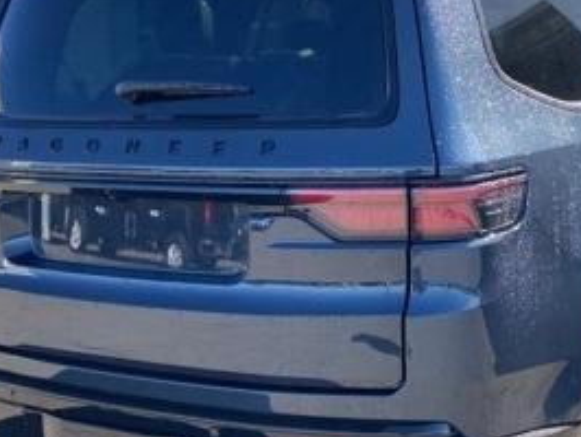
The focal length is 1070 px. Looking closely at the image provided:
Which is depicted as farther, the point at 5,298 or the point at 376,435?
the point at 5,298

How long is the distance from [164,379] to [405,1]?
1132mm

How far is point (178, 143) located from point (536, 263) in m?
0.96

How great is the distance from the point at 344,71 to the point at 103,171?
2.29 ft

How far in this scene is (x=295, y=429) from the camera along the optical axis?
2573 mm

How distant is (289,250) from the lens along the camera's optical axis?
2.58 meters

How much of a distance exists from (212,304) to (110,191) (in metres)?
0.45

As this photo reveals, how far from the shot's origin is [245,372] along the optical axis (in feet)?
8.65

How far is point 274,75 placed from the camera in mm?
2728

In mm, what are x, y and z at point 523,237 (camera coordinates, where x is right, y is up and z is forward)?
(573, -46, 2597)

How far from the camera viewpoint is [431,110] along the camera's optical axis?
8.20 ft

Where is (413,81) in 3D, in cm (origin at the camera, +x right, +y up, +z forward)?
(30, 33, 253)

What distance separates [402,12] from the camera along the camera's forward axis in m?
2.60

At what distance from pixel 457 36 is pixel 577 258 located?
693mm

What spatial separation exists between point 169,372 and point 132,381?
125 millimetres

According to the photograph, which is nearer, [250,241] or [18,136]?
[250,241]

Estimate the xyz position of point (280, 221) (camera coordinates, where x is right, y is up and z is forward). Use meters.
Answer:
(-0.02, -0.01, 2.58)

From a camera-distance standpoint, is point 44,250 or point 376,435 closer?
point 376,435

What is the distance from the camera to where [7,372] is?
3135mm

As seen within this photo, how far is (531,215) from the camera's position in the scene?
2641mm

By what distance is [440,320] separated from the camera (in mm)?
2457
